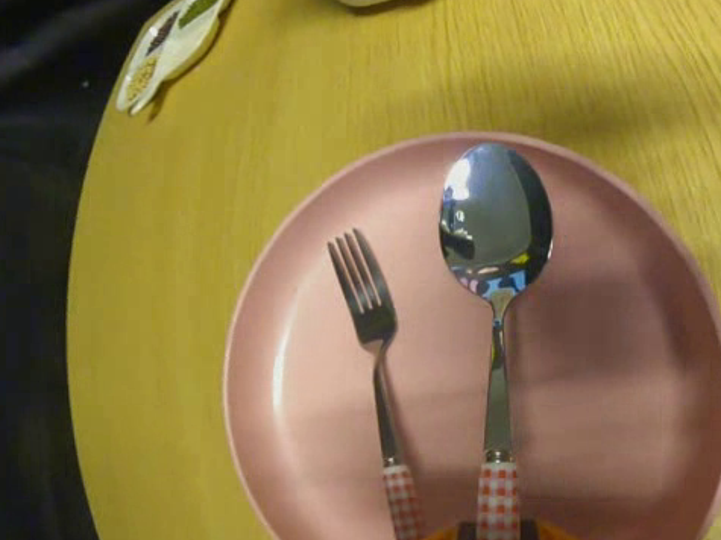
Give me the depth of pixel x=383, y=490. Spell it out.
Nineteen centimetres.
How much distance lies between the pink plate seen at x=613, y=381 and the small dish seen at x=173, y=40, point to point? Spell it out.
Fifty-three centimetres.
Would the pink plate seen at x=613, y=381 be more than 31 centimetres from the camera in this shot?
No.
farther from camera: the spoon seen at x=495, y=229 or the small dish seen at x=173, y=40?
The small dish.
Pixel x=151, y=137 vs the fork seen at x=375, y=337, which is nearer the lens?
The fork seen at x=375, y=337.
